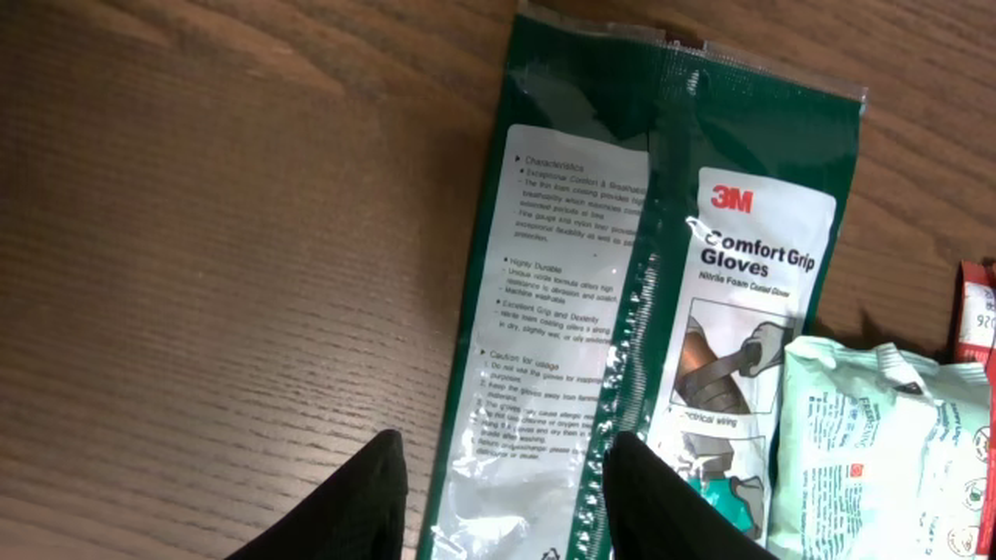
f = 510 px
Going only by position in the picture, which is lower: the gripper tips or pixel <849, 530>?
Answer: Pixel <849, 530> is lower in the picture.
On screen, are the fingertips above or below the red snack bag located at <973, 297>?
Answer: The fingertips appear below the red snack bag located at <973, 297> in the picture.
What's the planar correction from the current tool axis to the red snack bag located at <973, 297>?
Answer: Move 19.1 centimeters to the right and 2.3 centimeters down.
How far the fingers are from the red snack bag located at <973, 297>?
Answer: My estimate: 22.0 centimeters.
